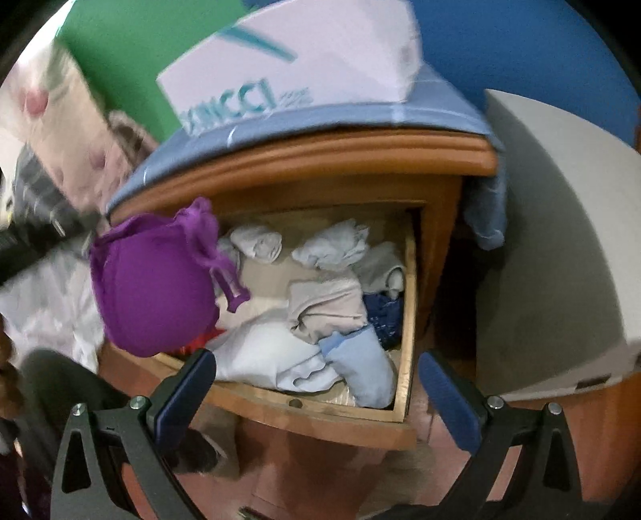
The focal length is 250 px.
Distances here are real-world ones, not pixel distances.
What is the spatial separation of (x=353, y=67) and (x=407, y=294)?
216 mm

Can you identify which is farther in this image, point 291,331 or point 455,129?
point 291,331

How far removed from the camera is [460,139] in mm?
120

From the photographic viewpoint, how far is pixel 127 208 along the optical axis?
9.58 inches

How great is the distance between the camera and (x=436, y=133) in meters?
0.12

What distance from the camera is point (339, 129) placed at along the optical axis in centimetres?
14.5

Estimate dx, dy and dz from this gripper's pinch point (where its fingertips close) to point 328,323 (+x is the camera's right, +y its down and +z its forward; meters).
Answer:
(0.011, 0.011, 0.121)

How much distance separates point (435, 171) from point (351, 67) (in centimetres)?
10.9

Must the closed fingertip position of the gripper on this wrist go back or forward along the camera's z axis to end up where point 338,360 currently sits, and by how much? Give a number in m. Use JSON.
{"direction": "forward", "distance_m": 0.108}

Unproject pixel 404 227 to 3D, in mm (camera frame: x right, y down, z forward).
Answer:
(111, -62, 294)

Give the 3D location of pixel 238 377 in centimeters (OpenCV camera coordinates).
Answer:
(-8.0, 10.3, 22.9)

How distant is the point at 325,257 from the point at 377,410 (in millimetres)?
209

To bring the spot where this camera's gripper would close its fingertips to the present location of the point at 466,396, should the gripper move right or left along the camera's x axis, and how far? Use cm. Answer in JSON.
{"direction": "right", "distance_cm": 5.3}

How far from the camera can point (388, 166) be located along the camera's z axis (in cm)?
14.6

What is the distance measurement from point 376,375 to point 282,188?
199 mm

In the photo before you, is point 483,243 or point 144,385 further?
point 144,385

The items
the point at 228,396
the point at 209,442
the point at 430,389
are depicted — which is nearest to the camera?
the point at 430,389

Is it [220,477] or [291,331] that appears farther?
[220,477]

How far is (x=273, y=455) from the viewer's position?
453mm

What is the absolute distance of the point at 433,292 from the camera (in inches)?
12.99

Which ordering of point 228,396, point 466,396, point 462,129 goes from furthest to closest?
point 228,396
point 462,129
point 466,396

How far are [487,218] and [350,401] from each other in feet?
0.80

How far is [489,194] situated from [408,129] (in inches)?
3.77

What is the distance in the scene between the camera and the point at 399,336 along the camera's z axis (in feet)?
0.81

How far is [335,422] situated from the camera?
0.474 feet

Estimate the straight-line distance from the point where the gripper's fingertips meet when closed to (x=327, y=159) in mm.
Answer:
119

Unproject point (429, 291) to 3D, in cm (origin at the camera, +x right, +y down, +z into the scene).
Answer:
(16.2, 2.2, 32.8)
